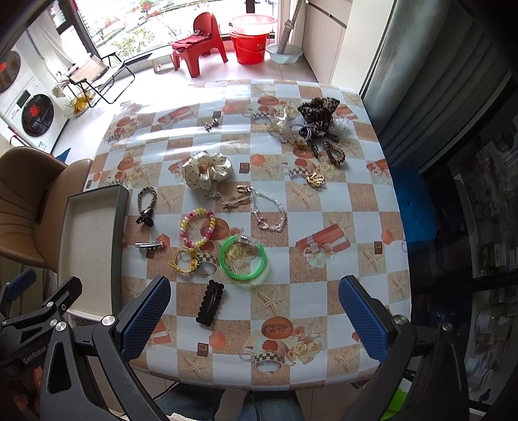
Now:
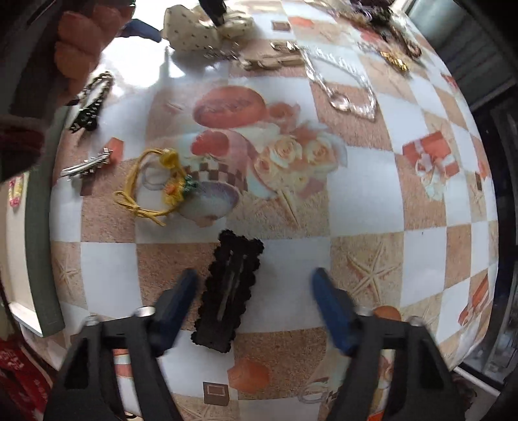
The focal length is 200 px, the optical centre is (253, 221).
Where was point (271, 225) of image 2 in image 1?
[228, 279]
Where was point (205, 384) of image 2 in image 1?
[198, 343]
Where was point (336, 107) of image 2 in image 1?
[261, 227]
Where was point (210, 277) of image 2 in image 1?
[205, 296]
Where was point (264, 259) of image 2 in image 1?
[224, 290]
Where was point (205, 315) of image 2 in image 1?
[202, 310]
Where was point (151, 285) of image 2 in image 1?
[181, 298]
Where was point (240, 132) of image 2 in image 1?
[218, 242]
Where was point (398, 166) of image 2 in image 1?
[290, 253]
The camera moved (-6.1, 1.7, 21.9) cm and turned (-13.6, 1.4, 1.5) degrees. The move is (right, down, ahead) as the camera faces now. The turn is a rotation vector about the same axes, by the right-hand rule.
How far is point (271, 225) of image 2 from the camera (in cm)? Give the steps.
In image 1: (228, 279)
Lens distortion: small
Without the rotation = (228, 279) rotated by (13.6, -1.4, -1.5) degrees = (225, 231)
Shift in x = 225 − 271 = -46 px
Pixels from centre = 225 − 253 = -28 px
Depth = (focal length × move right − pixels from centre × move ahead) ÷ shift = (200 × (-6.1) − (-28) × 21.9) ÷ (-46) = (-1220 − (-613.2)) ÷ (-46) = -606.8 ÷ (-46) = 13.2 cm
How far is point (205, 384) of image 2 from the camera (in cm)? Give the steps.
In image 1: (198, 343)
Lens distortion: too large to triangulate
Depth ≈ 11.3 cm
